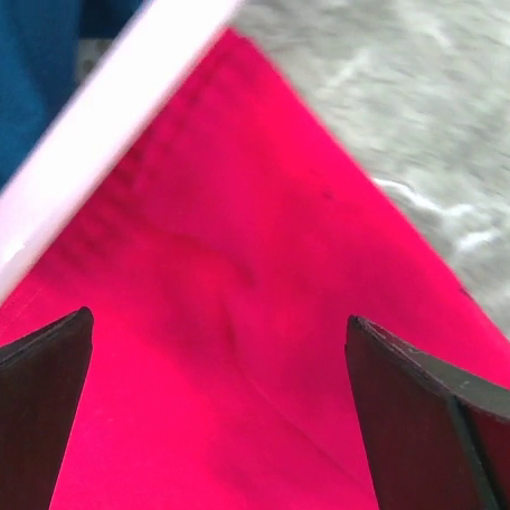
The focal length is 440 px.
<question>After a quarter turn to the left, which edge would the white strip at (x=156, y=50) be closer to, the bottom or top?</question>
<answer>bottom</answer>
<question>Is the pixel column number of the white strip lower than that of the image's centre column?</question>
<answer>yes</answer>
